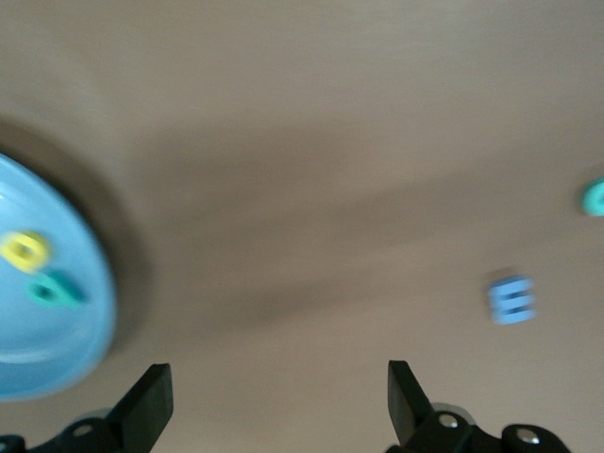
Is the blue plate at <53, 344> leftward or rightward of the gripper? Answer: Left, I think.
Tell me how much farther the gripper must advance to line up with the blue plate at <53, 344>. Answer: About 4.2 in, forward only.
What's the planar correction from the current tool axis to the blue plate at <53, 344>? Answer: You'd move 7.1 in left and 1.3 in down.
